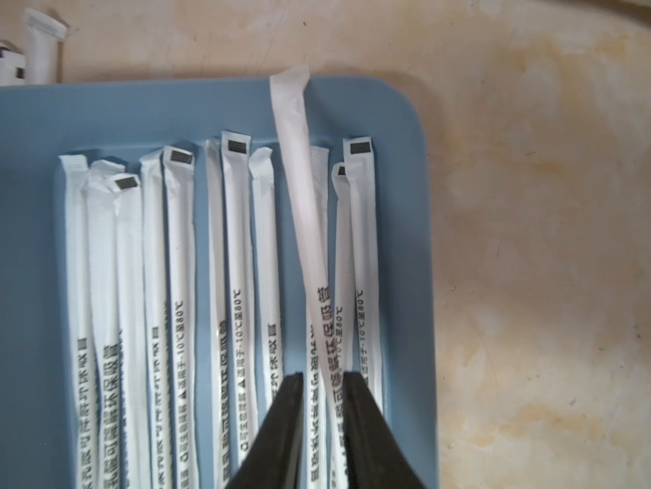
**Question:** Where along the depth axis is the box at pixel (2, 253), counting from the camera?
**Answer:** 0.116 meters

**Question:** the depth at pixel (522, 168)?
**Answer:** 0.158 meters

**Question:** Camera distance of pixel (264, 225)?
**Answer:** 0.143 meters

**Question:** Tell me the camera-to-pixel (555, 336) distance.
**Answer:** 0.160 meters

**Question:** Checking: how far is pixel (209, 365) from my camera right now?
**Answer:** 0.144 meters

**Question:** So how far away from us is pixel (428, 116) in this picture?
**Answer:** 0.154 meters

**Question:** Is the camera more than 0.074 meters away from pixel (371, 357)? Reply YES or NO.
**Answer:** YES

